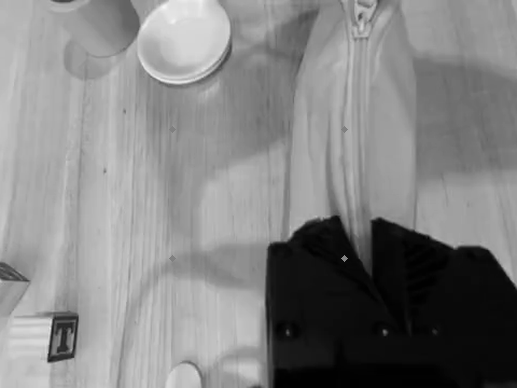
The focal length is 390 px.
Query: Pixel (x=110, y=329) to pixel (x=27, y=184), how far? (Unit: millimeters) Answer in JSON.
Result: {"answer_mm": 141}
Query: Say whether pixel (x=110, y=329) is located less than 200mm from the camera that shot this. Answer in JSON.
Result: {"answer": false}
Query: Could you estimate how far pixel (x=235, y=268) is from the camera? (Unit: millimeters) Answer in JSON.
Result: {"answer_mm": 278}
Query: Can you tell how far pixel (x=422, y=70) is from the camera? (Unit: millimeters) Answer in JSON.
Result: {"answer_mm": 297}
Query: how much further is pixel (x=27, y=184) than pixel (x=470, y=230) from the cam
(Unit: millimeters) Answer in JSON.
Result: {"answer_mm": 63}
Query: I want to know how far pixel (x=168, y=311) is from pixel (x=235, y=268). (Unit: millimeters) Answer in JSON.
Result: {"answer_mm": 56}
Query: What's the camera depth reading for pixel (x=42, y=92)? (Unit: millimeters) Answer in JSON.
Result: {"answer_mm": 348}
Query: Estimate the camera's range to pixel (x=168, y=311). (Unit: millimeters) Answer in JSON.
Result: {"answer_mm": 278}
